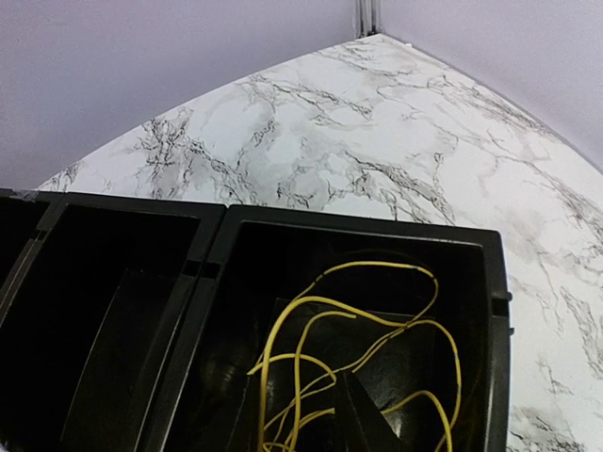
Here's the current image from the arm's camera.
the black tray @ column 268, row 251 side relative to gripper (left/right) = left
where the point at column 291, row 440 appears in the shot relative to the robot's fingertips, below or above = below
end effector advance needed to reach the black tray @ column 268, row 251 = 6.9 cm
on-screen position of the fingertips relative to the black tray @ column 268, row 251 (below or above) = below
